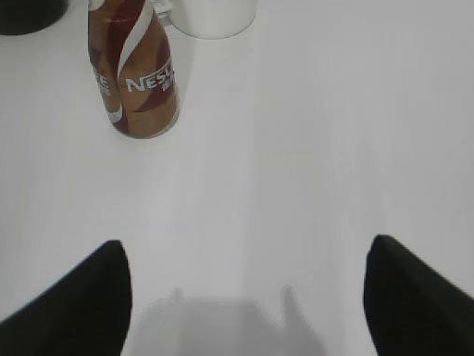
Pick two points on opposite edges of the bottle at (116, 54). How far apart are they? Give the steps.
True size ≈ 5.2 cm
Edge pixels: (89, 59), (168, 47)
Size in pixels = √((168 − 89)² + (59 − 47)²) = 80 px
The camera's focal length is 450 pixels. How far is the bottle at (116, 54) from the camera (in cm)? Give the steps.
Depth = focal length × true size ÷ size in pixels = 450 × 5.2 ÷ 80 = 29.2 cm
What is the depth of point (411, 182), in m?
0.338
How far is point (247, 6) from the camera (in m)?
0.429
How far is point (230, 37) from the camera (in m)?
0.432
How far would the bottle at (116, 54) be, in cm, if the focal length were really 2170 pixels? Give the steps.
Depth = focal length × true size ÷ size in pixels = 2170 × 5.2 ÷ 80 = 141.1 cm
